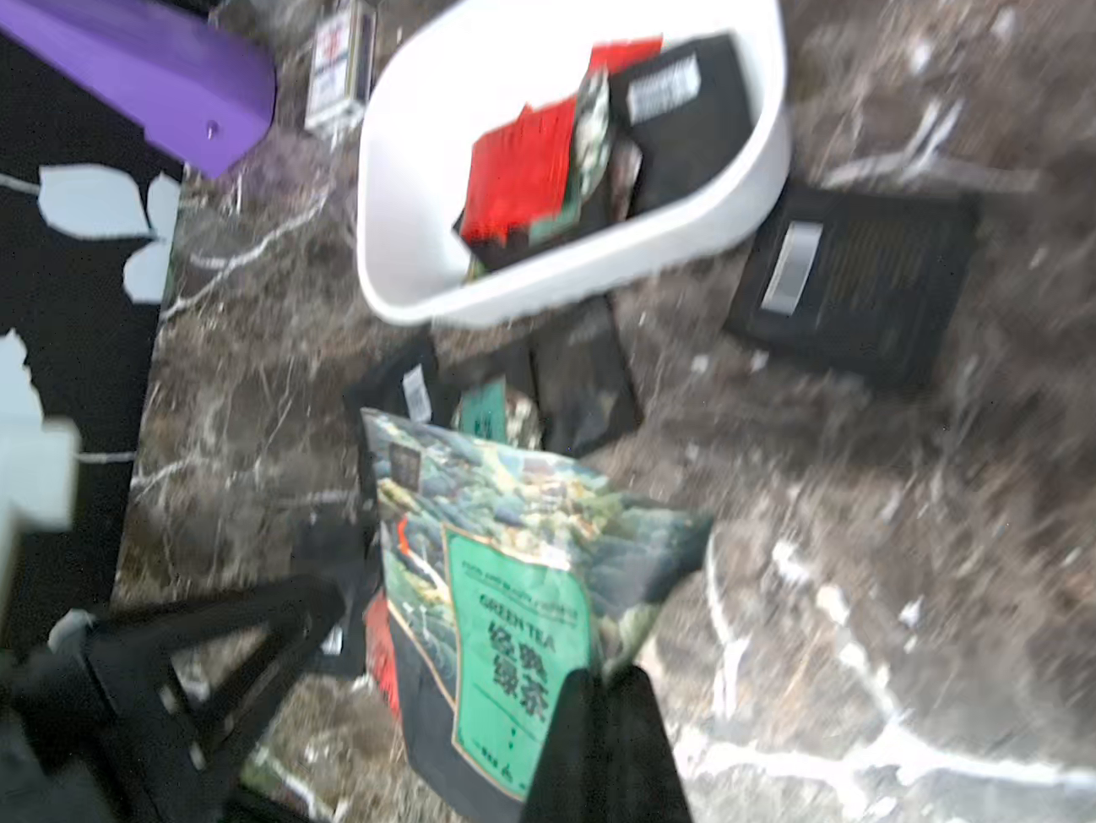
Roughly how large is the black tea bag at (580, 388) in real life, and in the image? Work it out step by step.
Real size ≈ 7.1 cm
Edges: (563, 317), (596, 448)
Apparent size = √((596 - 563)² + (448 - 317)²) = 135 px
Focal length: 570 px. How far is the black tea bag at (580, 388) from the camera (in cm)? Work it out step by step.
Distance = focal length × real size / apparent size = 570 × 7.1 / 135 = 30.0 cm
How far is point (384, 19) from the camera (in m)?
0.477
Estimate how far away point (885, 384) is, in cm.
23.3
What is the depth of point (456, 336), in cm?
36.7
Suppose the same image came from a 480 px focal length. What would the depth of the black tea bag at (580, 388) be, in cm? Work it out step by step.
Distance = focal length × real size / apparent size = 480 × 7.1 / 135 = 25.2 cm
